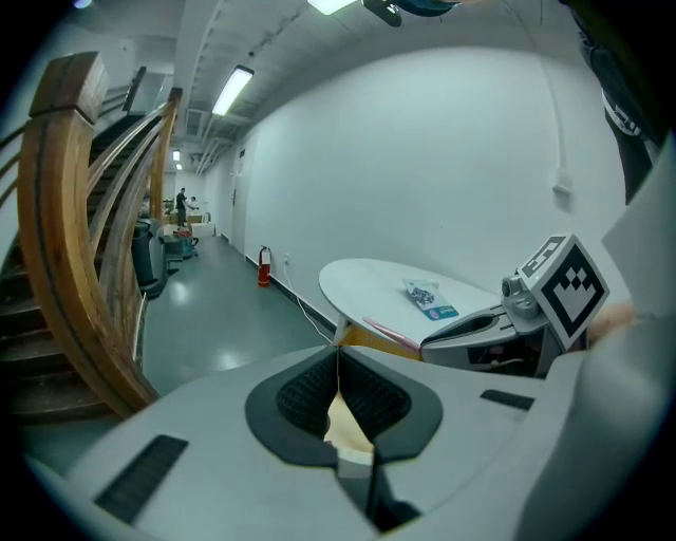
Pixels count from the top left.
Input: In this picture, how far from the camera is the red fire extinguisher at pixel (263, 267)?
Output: roughly 68.2 in
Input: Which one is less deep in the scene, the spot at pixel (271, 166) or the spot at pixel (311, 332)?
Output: the spot at pixel (311, 332)
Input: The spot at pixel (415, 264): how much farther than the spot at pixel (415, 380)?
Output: roughly 29.5 in
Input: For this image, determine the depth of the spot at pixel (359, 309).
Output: roughly 12.6 in
